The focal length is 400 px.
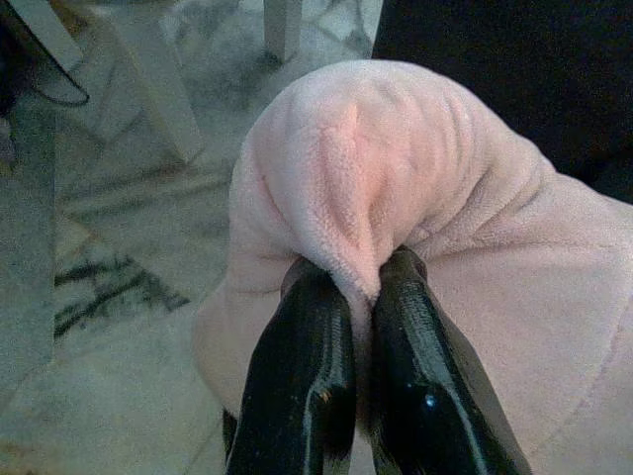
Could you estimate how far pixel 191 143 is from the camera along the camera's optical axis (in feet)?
2.371

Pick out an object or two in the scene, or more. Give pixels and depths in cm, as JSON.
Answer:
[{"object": "white stand leg", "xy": [163, 100], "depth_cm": 55.7}]

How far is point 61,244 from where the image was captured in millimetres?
693

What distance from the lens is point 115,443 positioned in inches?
23.95

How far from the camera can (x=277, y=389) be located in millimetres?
58

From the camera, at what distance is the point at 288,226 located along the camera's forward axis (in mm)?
83

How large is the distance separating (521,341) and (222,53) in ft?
2.906

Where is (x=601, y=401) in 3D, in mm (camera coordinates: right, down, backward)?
(66, 40, -95)

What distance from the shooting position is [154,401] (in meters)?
0.630

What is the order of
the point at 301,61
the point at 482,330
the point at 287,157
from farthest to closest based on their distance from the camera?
1. the point at 301,61
2. the point at 482,330
3. the point at 287,157

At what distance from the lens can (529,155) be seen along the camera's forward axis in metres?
0.114

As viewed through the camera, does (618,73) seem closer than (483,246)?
No

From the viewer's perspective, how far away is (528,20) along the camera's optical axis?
24.3 cm

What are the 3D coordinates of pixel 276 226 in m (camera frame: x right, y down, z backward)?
(-0.010, -0.001, -0.087)

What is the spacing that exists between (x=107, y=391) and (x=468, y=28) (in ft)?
2.256

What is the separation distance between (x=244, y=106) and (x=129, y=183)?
0.271 meters

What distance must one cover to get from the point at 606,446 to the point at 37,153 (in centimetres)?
94.4

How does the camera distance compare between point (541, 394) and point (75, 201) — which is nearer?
point (541, 394)
